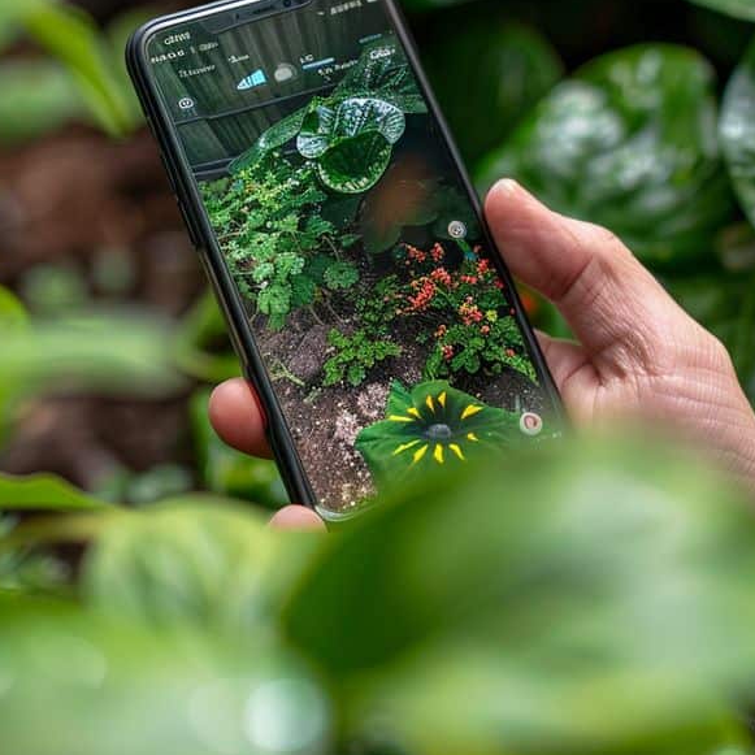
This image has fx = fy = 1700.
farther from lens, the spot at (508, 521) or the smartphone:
smartphone
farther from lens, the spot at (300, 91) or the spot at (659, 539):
spot at (300, 91)
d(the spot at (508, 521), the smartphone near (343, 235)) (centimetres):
25
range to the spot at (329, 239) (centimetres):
48
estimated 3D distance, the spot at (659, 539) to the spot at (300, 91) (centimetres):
27
